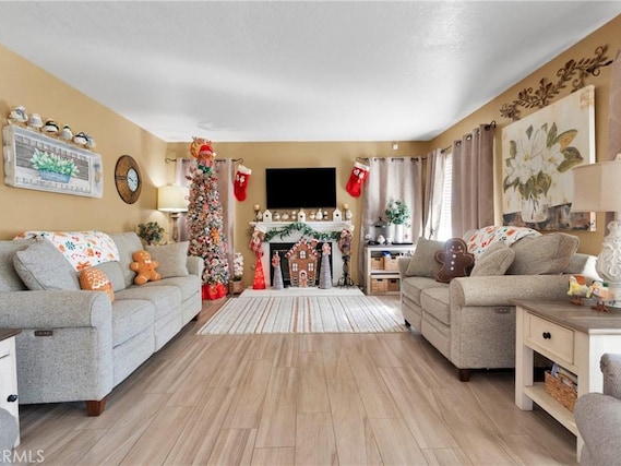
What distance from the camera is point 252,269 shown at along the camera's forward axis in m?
5.52

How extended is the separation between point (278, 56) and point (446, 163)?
3.30 meters

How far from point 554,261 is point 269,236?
398 cm

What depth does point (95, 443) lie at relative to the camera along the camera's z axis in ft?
5.37

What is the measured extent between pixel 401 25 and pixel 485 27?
620 mm

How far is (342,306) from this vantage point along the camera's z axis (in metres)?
4.38

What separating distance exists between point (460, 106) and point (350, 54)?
195 cm

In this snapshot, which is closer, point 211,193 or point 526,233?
point 526,233

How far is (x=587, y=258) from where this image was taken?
2370 mm

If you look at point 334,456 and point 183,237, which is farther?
point 183,237

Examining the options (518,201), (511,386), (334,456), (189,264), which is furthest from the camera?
(189,264)

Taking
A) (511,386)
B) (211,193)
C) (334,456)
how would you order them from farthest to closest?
(211,193)
(511,386)
(334,456)

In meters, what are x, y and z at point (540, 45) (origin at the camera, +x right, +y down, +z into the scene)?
(1.85, -1.51, 2.59)

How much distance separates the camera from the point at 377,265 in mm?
5178

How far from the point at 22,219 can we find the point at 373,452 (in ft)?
10.2

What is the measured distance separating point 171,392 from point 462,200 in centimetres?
386

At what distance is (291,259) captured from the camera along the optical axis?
5.36 metres

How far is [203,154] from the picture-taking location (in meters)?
4.61

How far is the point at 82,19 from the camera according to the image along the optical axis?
213 cm

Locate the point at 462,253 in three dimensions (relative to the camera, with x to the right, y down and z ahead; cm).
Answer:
(144, 20, 305)

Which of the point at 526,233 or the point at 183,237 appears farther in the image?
the point at 183,237

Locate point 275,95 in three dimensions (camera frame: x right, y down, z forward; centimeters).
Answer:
(-38, -149, 347)

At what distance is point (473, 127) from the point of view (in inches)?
164
